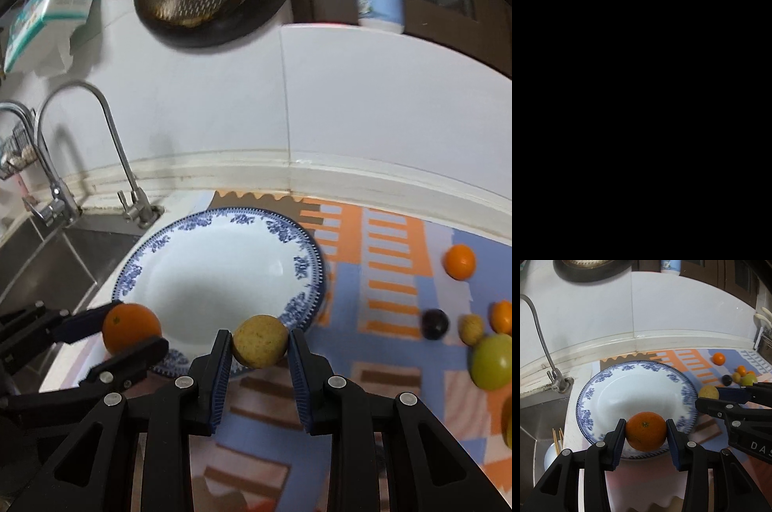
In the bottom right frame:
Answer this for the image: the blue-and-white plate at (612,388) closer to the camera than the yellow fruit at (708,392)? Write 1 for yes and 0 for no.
0
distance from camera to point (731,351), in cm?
38.6 cm
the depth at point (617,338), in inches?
12.5 in
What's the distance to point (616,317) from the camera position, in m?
0.279 m
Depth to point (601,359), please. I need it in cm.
32.2 cm
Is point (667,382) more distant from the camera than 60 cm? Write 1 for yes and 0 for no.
0
